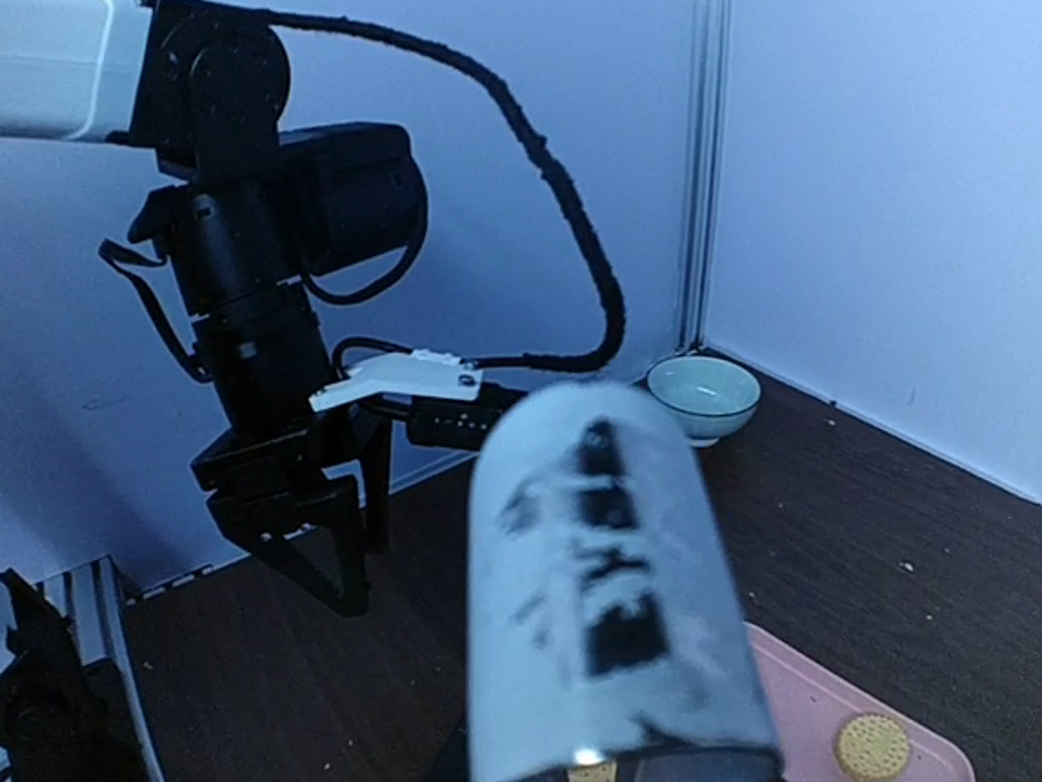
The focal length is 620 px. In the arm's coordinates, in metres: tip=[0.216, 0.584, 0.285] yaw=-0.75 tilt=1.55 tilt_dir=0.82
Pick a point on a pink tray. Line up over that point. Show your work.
Pink tray: at (813, 701)
Spot straight below the gripper: below the image
Error right in the image ~ 0.142 m
Error up in the image ~ 0.146 m
Image right, in the arm's axes = (cos(yaw), sin(yaw)) = (cos(-0.75), sin(-0.75)) = (0.732, -0.682)
Image up, in the arm's axes = (-sin(yaw), cos(yaw)) = (0.682, 0.732)
Move = error right * image right + error up * image up = 0.142 * (0.732, -0.682) + 0.146 * (0.682, 0.732) = (0.204, 0.010) m
New position = tip + move = (0.216, 0.584) + (0.204, 0.010) = (0.420, 0.594) m
Distance to move = sqrt(0.204**2 + 0.010**2) = 0.204 m
Lined up before the move (within 0.02 m)? 0.204 >= 0.02, so no
